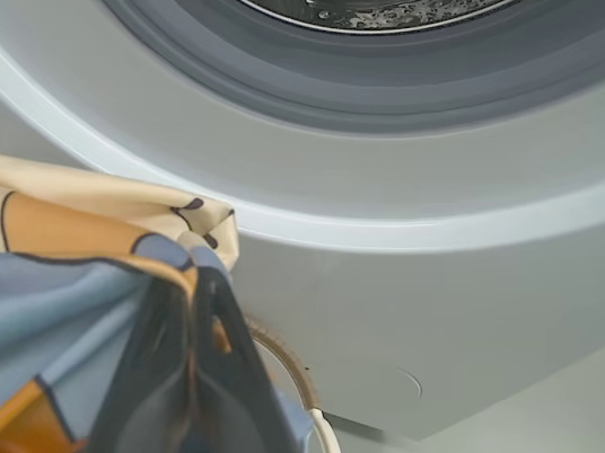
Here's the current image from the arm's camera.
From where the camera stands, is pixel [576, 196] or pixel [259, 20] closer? Pixel [259, 20].
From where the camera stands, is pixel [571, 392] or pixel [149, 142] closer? Pixel [149, 142].
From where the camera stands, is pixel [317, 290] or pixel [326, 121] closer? Pixel [326, 121].
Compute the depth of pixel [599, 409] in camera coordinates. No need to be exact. 767 millimetres.
